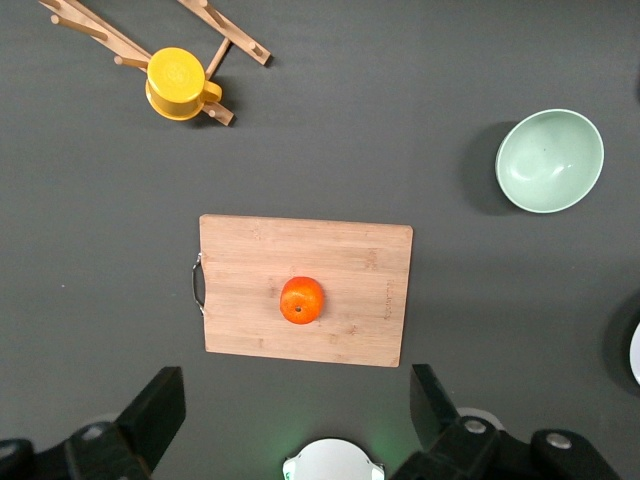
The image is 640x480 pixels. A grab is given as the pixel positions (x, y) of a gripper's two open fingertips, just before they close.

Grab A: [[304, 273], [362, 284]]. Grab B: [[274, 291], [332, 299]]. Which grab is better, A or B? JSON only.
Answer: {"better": "B", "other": "misses"}

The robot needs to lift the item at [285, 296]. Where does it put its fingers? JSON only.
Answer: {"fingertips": [[276, 290], [327, 307]]}

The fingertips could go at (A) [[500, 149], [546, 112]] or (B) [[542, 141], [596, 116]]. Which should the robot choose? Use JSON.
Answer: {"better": "B", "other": "too_narrow"}

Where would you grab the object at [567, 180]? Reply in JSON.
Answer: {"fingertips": [[537, 163], [602, 130]]}

